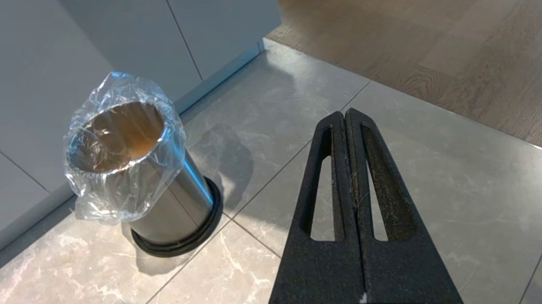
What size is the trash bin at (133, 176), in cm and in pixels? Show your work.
True size ≈ 37.3 cm
Endpoints: (91, 101), (177, 254)
Size in the image = sqrt((177 - 91)^2 + (254 - 101)^2) = 176 px
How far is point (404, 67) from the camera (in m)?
1.169
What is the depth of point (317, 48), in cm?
128.5
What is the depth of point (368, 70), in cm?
117.6
